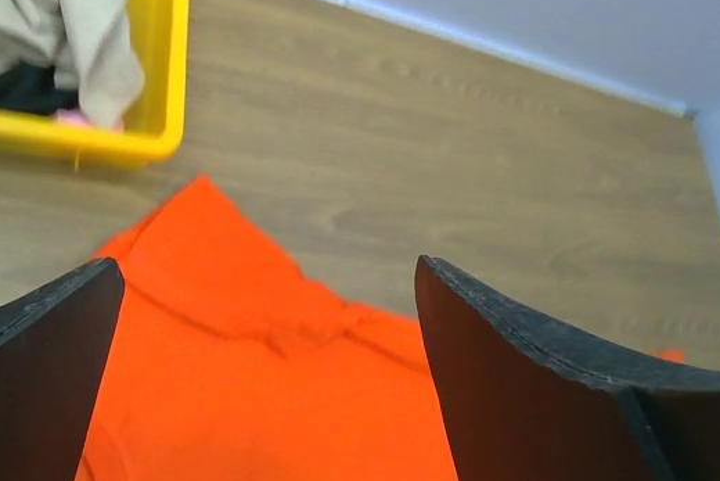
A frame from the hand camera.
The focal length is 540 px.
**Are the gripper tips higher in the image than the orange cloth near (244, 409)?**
yes

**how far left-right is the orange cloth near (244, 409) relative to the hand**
left 2.4 cm

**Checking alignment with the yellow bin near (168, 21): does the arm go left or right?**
left

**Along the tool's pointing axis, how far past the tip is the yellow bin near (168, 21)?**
27.3 cm

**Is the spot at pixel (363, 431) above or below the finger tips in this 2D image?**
below

